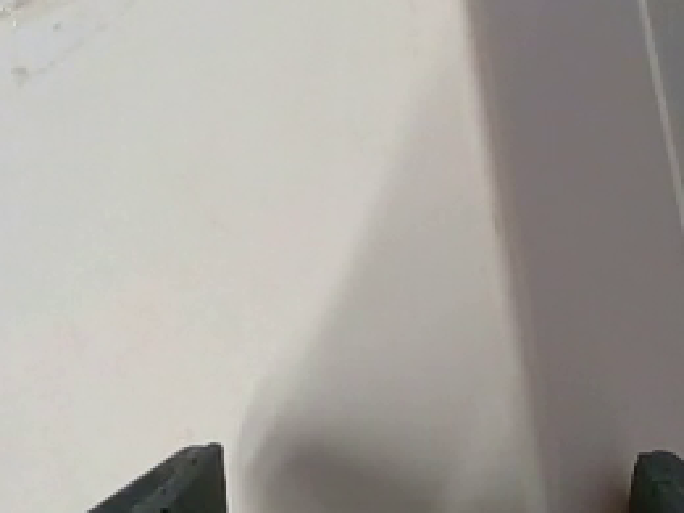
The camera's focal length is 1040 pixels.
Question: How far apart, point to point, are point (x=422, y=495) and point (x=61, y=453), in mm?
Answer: 77 mm

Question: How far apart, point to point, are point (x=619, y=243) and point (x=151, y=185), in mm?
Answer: 78 mm

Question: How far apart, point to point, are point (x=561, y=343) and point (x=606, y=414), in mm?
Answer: 14 mm

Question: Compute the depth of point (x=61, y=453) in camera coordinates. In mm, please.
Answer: 183 mm

